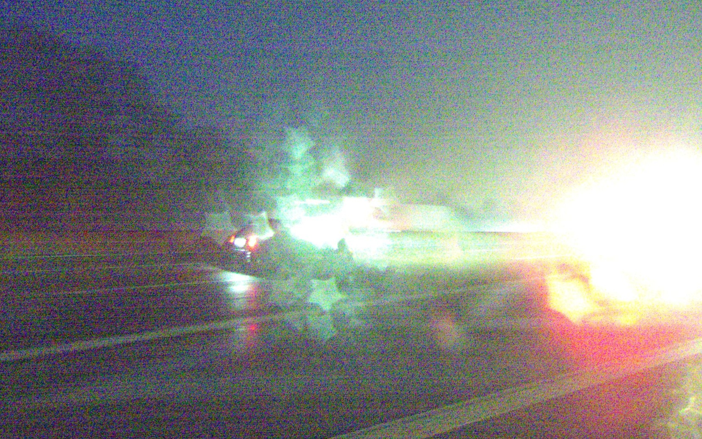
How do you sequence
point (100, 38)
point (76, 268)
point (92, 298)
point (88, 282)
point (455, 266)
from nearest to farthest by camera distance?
1. point (100, 38)
2. point (92, 298)
3. point (88, 282)
4. point (76, 268)
5. point (455, 266)

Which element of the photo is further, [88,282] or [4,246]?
[4,246]

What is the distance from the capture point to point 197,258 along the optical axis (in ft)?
33.5

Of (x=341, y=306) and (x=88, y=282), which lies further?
(x=88, y=282)

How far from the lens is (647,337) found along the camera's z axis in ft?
18.5

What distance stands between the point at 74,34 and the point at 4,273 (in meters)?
11.1

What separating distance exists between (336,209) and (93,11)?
3758cm

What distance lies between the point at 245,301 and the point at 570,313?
5.57 metres

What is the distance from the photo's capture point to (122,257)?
43.7 ft

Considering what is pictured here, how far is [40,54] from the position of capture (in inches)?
47.6

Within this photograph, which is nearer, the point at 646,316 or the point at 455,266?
the point at 646,316

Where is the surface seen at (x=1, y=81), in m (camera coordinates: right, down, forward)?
(-1.04, -0.40, 1.27)

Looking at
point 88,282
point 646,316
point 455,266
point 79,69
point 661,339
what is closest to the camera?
point 79,69

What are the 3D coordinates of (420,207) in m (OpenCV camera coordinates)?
(7.67, -1.24, 46.15)

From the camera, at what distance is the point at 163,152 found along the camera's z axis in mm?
1226

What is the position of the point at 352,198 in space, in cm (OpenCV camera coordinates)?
(20, -192, 3982)

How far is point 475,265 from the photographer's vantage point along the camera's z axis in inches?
568

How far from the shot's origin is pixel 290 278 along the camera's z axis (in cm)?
980

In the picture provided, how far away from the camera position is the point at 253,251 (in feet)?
36.5

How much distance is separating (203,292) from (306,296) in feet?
6.68

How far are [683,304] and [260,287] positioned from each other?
8.45 meters

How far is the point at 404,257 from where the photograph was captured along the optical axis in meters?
16.1

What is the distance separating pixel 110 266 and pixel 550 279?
11694 mm
